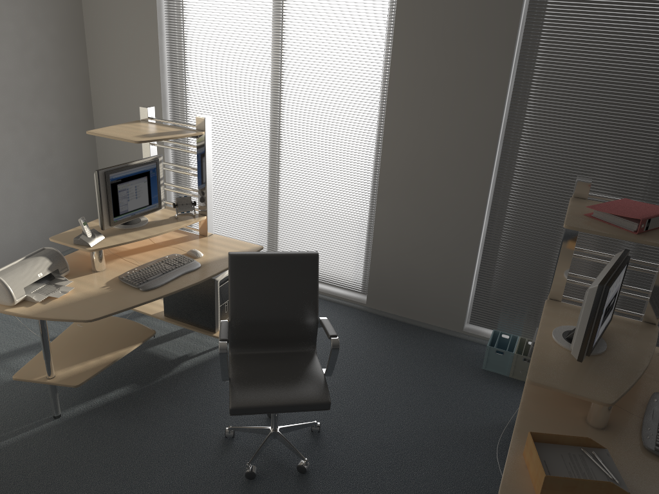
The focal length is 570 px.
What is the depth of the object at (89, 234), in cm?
339.6
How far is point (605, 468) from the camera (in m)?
2.08
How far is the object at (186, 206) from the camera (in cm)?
387.8
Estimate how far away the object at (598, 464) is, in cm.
209.8
